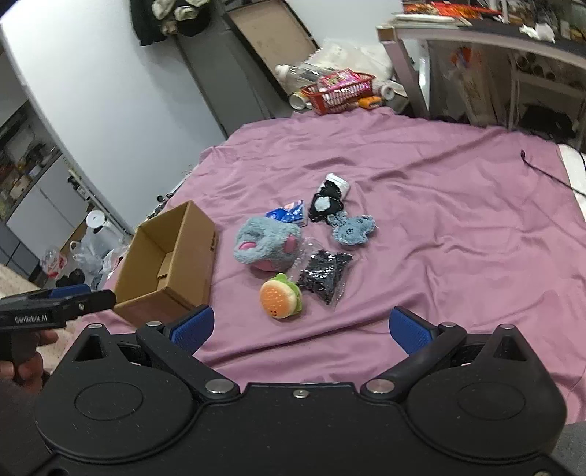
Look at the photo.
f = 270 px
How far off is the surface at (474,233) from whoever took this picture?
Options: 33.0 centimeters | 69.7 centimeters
33.0 centimeters
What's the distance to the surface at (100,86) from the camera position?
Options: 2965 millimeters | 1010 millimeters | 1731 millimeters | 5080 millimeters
1010 millimeters
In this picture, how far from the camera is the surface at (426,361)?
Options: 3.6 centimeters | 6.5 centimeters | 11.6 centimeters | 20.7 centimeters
6.5 centimeters
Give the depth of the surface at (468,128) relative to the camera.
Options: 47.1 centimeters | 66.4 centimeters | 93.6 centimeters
47.1 centimeters
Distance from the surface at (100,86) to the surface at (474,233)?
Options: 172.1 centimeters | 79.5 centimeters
172.1 centimeters
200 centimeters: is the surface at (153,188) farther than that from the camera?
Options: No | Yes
No
